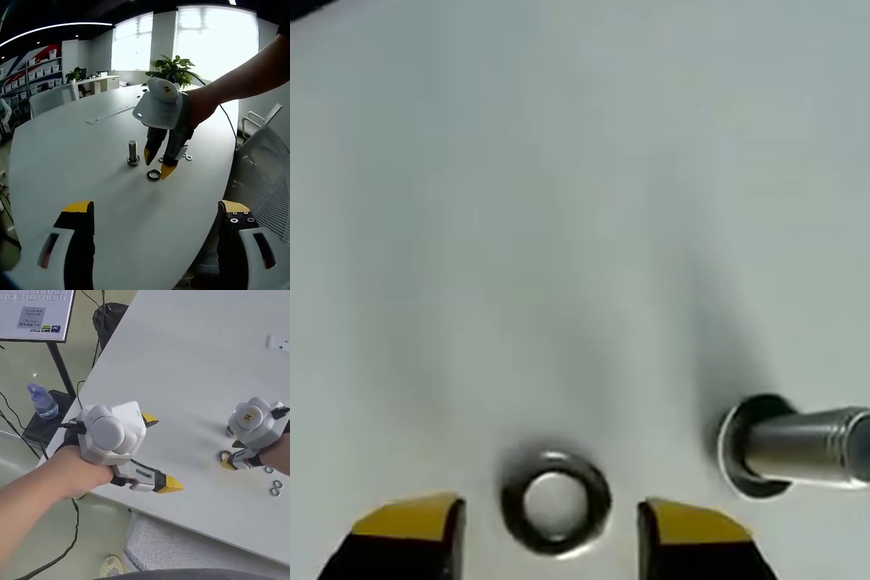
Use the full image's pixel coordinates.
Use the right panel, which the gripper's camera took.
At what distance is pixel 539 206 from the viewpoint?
0.17 m

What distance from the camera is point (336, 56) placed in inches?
7.54

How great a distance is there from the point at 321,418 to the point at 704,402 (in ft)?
0.45

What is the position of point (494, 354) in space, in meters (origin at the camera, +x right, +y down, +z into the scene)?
(-0.029, 0.022, 0.146)

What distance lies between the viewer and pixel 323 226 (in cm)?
15.8

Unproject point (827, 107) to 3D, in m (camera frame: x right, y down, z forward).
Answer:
(0.141, -0.103, 0.202)

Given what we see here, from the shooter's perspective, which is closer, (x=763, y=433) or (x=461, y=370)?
(x=763, y=433)

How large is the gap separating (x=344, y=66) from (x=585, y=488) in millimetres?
234

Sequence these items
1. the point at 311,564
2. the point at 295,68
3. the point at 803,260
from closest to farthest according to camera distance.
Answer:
1. the point at 311,564
2. the point at 803,260
3. the point at 295,68

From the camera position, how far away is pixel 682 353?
15.1 centimetres

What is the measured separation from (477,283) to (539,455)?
65 millimetres

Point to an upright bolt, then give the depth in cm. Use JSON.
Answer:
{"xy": [809, 447], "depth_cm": 9.2}

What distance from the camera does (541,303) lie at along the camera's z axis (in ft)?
0.50

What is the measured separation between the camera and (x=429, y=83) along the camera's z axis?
0.607 ft

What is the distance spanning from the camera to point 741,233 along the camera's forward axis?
16.9 centimetres

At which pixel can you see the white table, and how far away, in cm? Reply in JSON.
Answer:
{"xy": [580, 120], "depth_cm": 18.1}

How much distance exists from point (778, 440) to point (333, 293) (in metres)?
0.16

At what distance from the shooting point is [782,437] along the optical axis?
108 mm

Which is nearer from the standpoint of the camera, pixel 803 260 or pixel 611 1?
pixel 803 260
